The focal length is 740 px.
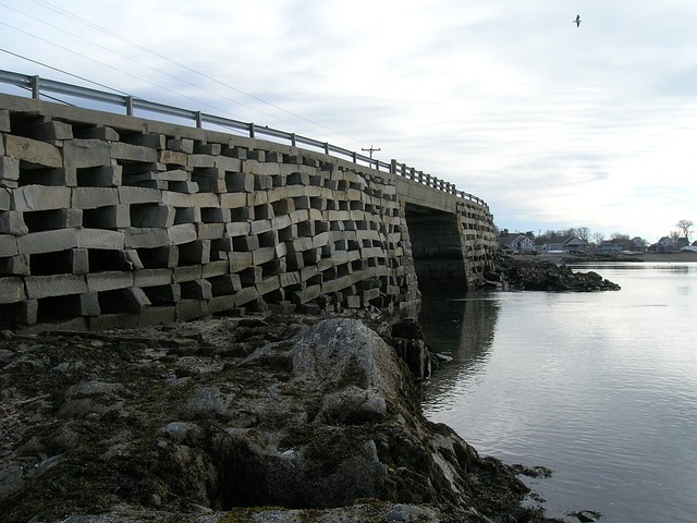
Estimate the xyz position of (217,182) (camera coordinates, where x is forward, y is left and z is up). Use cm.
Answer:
(1964, 351, 211)

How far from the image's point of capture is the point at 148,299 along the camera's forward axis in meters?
16.8

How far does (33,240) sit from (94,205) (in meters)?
1.82

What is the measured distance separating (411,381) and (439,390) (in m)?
5.12

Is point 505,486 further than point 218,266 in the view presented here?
No

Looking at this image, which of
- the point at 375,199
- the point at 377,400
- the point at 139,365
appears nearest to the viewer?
the point at 377,400

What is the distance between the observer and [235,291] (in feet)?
64.1

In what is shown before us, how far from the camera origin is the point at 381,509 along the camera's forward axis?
16.3 ft

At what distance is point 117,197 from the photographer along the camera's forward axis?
619 inches

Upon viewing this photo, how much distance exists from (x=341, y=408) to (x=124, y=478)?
7.83ft

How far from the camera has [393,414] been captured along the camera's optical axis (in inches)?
290

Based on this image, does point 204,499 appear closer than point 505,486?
Yes

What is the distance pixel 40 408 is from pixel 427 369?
31.4 ft

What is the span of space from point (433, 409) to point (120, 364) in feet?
18.1

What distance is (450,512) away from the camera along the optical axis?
5105 millimetres

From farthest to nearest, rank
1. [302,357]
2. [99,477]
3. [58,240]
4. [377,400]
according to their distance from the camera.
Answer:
[58,240], [302,357], [377,400], [99,477]

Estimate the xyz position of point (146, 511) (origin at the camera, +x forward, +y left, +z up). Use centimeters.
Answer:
(516, 142, -176)

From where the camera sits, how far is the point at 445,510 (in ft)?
16.9

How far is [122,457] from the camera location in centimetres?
620

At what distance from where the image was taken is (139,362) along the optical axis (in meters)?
11.2

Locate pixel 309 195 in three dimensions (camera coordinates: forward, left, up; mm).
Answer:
(25453, 1338, 2281)

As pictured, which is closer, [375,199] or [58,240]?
[58,240]

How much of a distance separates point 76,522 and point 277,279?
17093 millimetres
